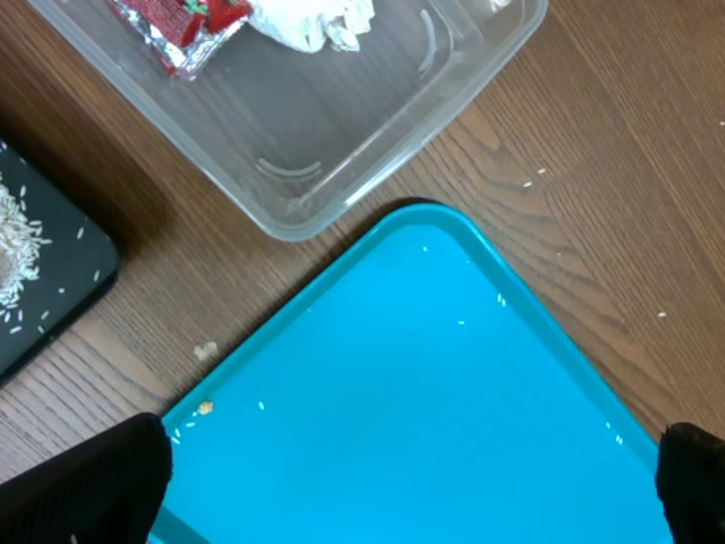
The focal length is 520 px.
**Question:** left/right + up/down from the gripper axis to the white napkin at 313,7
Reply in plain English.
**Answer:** It's 2.2 in left and 2.9 in up.

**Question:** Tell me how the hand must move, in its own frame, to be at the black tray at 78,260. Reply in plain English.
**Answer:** Shift 7.8 in left, 2.3 in down and 7.7 in forward.

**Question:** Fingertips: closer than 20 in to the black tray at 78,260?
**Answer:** yes

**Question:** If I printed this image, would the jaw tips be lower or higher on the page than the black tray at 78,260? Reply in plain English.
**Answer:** In the image, the jaw tips appear lower than the black tray at 78,260.

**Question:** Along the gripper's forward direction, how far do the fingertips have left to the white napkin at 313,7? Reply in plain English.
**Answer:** 9.4 in ahead.

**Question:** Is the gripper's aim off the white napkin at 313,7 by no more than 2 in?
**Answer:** no

